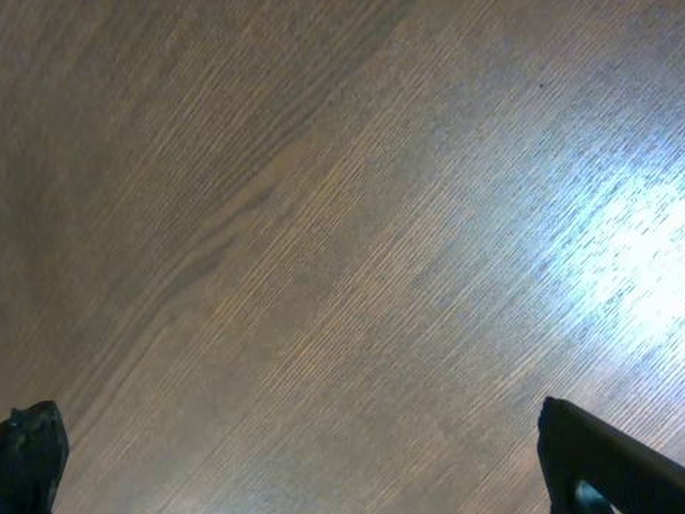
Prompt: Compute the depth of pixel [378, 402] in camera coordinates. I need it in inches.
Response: 11.6in

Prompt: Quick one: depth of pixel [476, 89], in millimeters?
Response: 267mm

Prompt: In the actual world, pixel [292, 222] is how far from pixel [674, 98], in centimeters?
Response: 21.8cm

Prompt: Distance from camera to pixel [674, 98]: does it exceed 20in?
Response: no

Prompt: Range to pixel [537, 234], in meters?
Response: 0.283m

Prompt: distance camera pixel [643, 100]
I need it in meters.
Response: 0.273m

